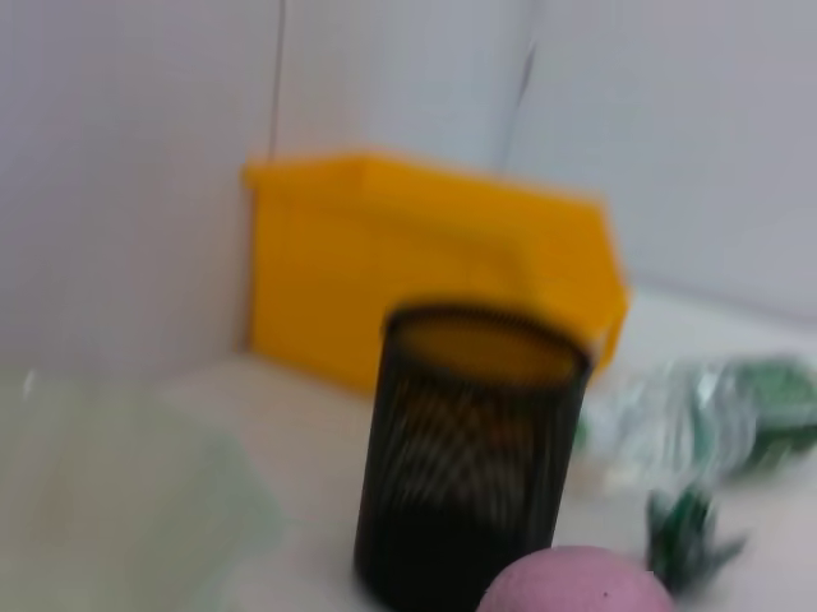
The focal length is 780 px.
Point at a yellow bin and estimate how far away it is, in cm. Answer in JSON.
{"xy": [364, 235], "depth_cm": 43.0}
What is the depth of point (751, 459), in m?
0.41
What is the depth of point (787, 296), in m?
0.73
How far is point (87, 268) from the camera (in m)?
0.39
